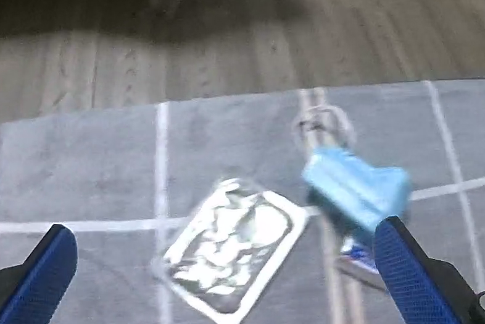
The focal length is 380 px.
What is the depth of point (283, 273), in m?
0.24
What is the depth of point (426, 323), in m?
0.07
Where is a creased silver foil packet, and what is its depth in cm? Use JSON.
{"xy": [242, 232], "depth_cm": 25.4}
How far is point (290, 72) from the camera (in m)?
0.62
